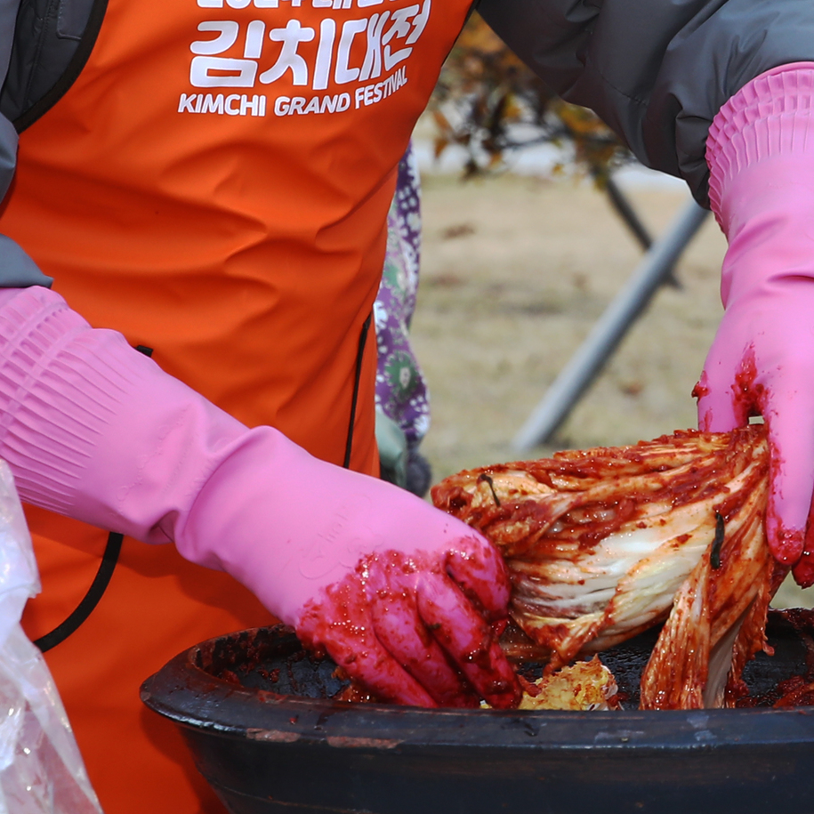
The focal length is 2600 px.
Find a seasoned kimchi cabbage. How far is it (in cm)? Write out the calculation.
Location: (633, 553)
Endpoints: (431, 495), (769, 594)
Size in the image = sqrt((769 - 431)^2 + (594 - 495)^2) = 352 px
Physical size ≈ 17.2 cm
Depth = focal length * physical size / size in the image = 2600 * 17.2 / 352 = 127.0 cm
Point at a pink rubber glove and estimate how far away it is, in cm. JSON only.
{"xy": [225, 498], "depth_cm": 123.4}
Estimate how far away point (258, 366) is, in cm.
145.7
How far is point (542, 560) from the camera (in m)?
1.264
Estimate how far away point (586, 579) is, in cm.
125.7
